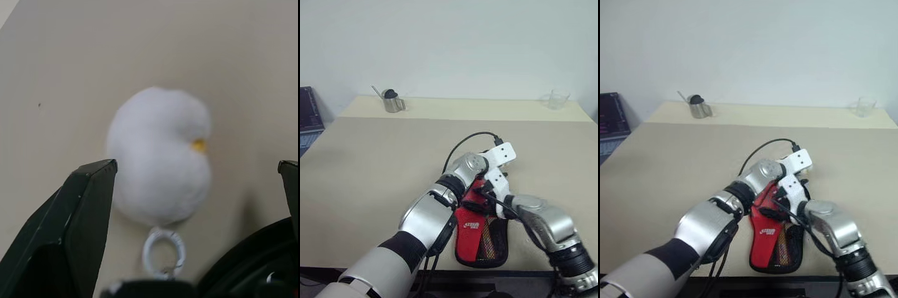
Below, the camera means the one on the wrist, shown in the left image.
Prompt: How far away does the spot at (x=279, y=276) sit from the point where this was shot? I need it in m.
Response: 0.108 metres

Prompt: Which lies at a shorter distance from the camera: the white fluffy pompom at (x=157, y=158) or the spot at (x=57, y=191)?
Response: the spot at (x=57, y=191)

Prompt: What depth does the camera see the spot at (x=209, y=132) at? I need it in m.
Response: 0.141 metres

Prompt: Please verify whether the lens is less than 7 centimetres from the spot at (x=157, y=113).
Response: no

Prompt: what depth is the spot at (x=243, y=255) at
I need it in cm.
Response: 11.6 centimetres

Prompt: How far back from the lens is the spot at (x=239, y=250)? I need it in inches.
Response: 4.6 inches

